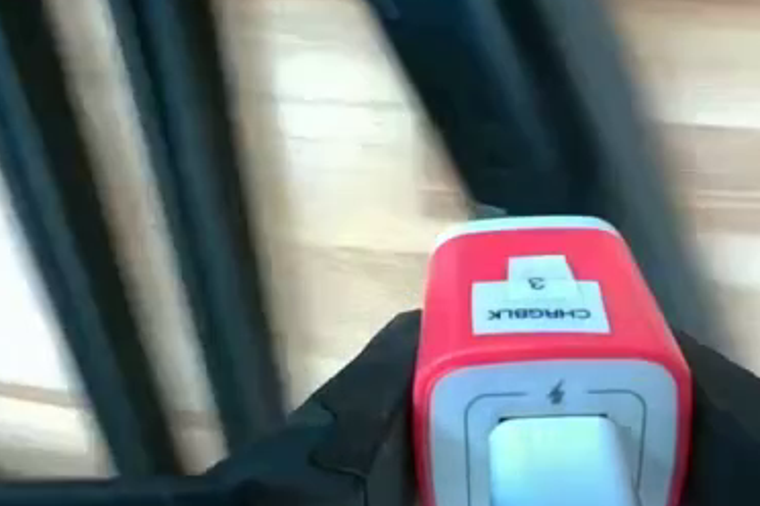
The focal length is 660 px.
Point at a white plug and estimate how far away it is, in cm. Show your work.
Pixel: (564, 504)
Opposite edges: (490, 504), (635, 496)
Size in the image = sqrt((635 - 490)^2 + (504 - 496)^2) = 145 px
Physical size: about 1.6 cm
Depth = focal length * physical size / size in the image = 660 * 1.6 / 145 = 7.3 cm
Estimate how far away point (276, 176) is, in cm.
20.4
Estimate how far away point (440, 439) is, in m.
0.077
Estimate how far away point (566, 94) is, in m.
0.163
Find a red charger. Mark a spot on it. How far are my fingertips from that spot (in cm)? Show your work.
Where the fingertips would meet: at (535, 344), depth: about 11.0 cm
Red charger: at (546, 335), depth: about 7.7 cm
Ahead = object depth - fingertip depth = 7.7 - 11.0 = -3.3 cm
Right of the fingertips: about -0.2 cm
Down from the fingertips: about -0.7 cm
Straight-line distance = sqrt(ahead^2 + right^2 + down^2) = sqrt((-3.3)^2 + (-0.2)^2 + (-0.7)^2) = 3.4 cm
